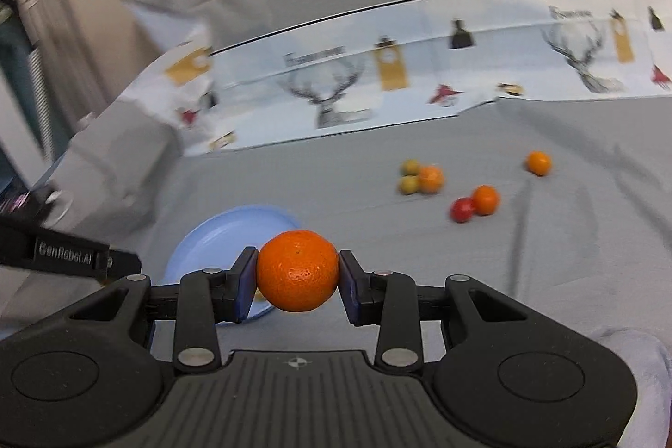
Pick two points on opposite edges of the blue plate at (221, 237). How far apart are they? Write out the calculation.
Actual span ≈ 18.5 cm
Edges: (165, 274), (279, 208)
Span in the image = √((279 - 165)² + (274 - 208)²) = 132 px
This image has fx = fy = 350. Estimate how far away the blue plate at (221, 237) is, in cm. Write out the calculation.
Distance = focal length × actual span / span in the image = 350 × 18.5 / 132 = 49.1 cm
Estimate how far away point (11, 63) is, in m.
0.767
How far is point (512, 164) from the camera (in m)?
0.452
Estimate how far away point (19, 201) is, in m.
0.410
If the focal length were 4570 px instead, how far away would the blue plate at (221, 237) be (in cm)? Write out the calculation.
Distance = focal length × actual span / span in the image = 4570 × 18.5 / 132 = 640.5 cm
